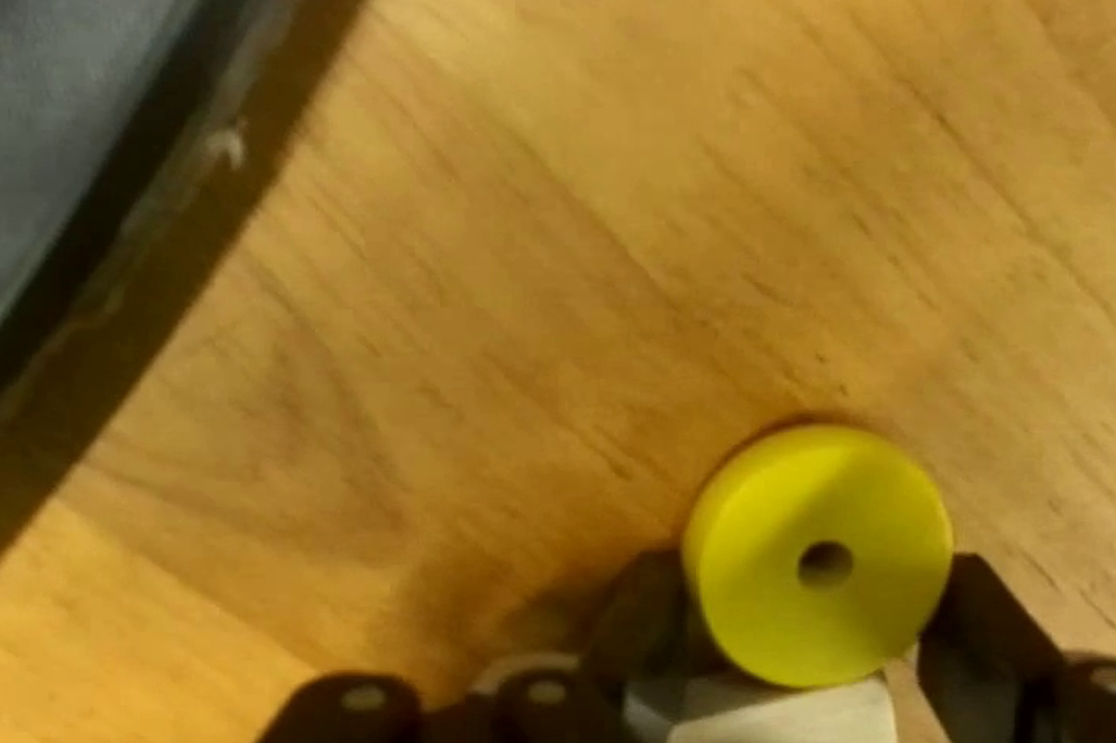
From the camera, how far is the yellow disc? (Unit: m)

~0.163 metres.

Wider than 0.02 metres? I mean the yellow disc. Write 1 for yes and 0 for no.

1

